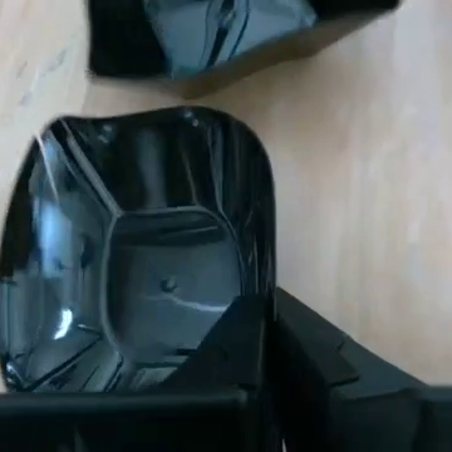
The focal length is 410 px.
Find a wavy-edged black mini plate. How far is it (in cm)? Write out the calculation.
Location: (137, 236)
Opposite edges: (1, 249), (274, 249)
Size in the image = 274 − 1 = 273 px
Real size ≈ 7.9 cm
Depth = focal length × real size ÷ size in the image = 410 × 7.9 ÷ 273 = 11.9 cm
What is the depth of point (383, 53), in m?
0.135
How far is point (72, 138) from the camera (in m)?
0.123
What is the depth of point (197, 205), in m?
0.119
